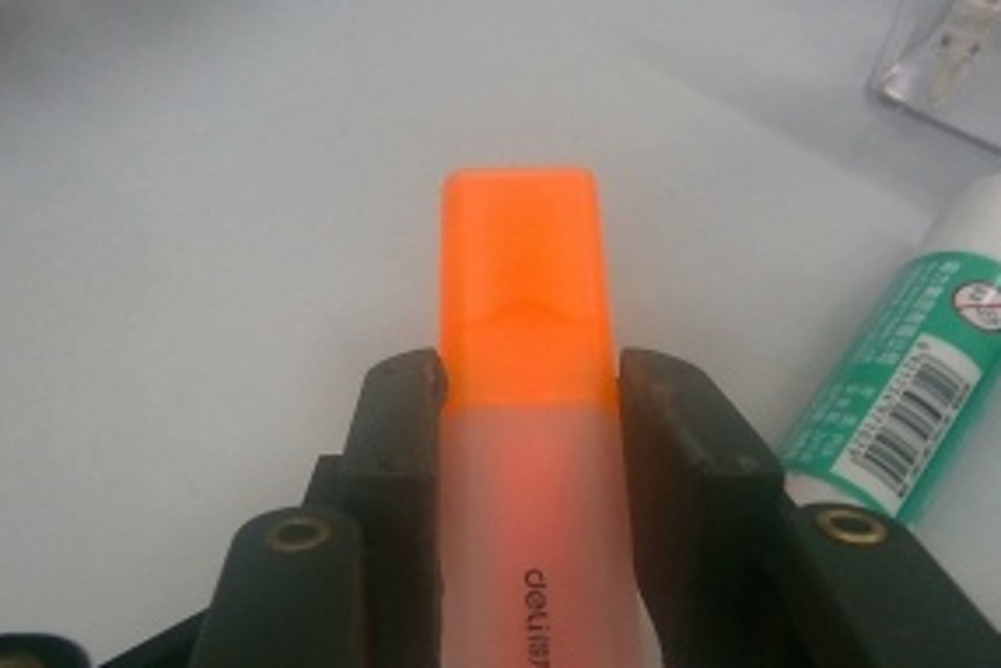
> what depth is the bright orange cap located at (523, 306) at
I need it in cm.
That's 10.4 cm.
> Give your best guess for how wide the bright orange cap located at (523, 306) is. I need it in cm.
Probably around 2.3 cm.
